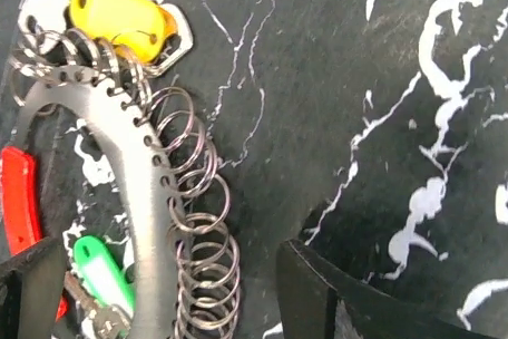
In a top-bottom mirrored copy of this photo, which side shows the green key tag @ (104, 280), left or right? left
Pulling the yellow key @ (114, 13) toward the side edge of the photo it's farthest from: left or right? right
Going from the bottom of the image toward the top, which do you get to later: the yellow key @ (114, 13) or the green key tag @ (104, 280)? the yellow key
